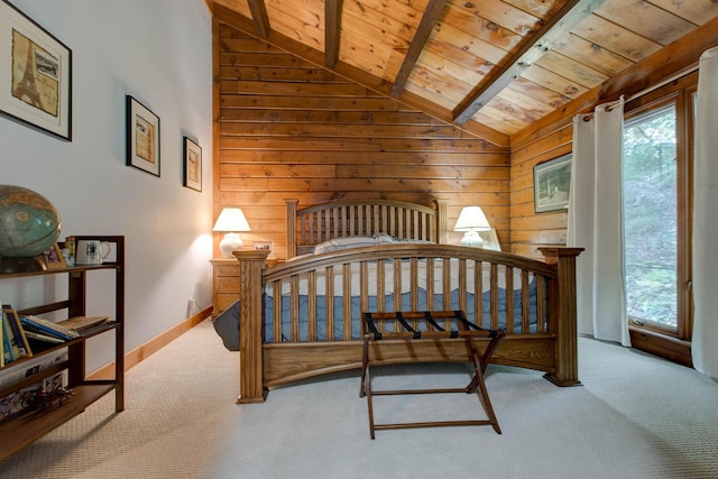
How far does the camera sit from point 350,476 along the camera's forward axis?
3.73ft

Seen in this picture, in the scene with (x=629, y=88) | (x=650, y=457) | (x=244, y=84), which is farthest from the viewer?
(x=244, y=84)

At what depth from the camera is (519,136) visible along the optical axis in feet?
12.4

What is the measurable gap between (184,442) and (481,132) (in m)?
4.01

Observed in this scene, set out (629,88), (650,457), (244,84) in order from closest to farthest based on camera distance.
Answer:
(650,457) → (629,88) → (244,84)

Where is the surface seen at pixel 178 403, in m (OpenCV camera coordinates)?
(-0.93, 0.85, 1.67)

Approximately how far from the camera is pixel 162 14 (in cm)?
264

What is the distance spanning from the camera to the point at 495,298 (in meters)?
1.83

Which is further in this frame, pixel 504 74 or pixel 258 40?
pixel 258 40

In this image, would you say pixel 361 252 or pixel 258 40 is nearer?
pixel 361 252

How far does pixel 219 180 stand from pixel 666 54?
4.08 metres

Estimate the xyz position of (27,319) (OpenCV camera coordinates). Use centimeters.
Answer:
(-121, 29, 118)

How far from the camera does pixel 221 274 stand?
3238 millimetres

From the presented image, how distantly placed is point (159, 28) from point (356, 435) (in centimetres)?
325

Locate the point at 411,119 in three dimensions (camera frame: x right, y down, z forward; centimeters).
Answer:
(63, -145, 389)

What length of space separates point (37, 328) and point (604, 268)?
3432 millimetres

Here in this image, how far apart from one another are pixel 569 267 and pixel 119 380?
2426 mm

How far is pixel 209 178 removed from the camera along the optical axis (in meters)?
3.68

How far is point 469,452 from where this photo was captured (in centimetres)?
125

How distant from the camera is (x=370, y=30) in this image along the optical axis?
3.04 metres

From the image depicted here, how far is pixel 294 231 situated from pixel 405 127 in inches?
71.9

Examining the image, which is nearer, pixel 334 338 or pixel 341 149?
pixel 334 338

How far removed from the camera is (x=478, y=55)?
2.74m
